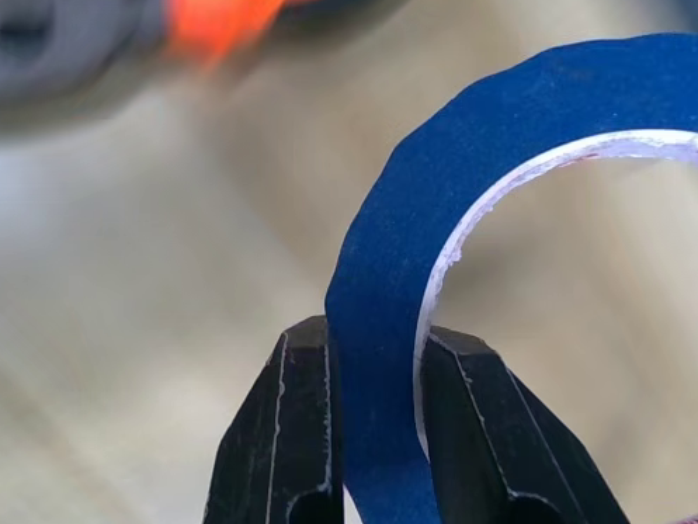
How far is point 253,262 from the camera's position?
147 millimetres

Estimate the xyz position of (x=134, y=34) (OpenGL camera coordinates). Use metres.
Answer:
(-0.053, 0.057, -0.137)

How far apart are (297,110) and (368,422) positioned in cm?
9.5

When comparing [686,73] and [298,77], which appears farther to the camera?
[298,77]

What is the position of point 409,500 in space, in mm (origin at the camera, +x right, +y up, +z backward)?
(10, -41, -94)

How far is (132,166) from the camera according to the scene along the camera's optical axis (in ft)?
0.442

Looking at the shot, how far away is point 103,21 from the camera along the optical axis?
13.4 centimetres

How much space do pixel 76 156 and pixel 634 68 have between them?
11.8 centimetres

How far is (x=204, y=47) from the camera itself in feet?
0.473

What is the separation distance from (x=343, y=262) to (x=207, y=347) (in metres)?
0.058

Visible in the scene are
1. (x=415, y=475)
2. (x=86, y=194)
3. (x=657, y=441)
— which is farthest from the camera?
(x=657, y=441)

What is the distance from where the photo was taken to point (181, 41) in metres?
0.141

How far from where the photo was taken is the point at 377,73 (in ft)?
0.558

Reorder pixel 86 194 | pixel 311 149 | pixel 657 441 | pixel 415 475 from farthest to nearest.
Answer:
pixel 657 441 → pixel 311 149 → pixel 86 194 → pixel 415 475

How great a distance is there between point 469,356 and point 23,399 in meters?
0.098

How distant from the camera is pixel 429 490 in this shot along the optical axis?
0.094 meters

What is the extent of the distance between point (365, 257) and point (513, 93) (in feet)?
0.128

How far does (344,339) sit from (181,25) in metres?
0.097

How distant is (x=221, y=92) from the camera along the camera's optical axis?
146 mm

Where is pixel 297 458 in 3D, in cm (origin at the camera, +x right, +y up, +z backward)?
(-0.6, -2.2, -6.2)

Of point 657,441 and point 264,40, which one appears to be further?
point 657,441

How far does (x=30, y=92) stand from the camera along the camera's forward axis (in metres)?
0.126

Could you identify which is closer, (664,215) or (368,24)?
(368,24)
